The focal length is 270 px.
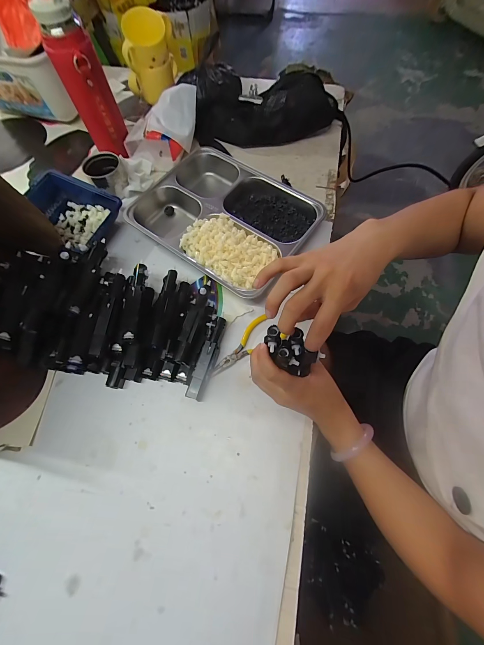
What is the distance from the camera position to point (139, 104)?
594mm

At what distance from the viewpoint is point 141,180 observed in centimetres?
49.7

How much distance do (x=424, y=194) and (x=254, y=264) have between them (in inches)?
57.39

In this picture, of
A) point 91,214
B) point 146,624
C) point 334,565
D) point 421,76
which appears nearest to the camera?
point 146,624

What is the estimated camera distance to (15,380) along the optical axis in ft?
1.25

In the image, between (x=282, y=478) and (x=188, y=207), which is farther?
(x=188, y=207)

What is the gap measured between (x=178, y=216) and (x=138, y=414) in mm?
340

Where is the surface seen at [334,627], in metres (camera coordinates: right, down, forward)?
(0.234, 0.773, 0.673)

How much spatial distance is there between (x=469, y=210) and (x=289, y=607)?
0.51 metres

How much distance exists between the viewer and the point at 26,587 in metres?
0.30

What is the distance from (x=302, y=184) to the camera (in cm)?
50.1

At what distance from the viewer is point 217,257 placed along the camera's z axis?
40.1cm

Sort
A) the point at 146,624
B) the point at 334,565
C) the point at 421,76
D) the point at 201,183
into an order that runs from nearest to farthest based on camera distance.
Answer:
the point at 146,624, the point at 201,183, the point at 334,565, the point at 421,76

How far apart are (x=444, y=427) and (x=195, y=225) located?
0.41m

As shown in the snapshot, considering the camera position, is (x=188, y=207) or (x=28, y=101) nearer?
(x=188, y=207)

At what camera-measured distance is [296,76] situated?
1.562 feet

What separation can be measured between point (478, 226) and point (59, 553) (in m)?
0.65

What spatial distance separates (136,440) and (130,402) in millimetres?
51

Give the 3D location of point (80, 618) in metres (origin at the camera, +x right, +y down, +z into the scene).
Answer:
(-0.177, 0.323, 0.292)

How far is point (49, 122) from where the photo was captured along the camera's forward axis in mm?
573

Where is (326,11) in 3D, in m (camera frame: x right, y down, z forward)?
(0.601, -2.234, 1.894)

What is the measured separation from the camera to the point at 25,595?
30.2 cm

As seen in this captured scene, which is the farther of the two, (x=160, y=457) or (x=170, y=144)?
(x=170, y=144)
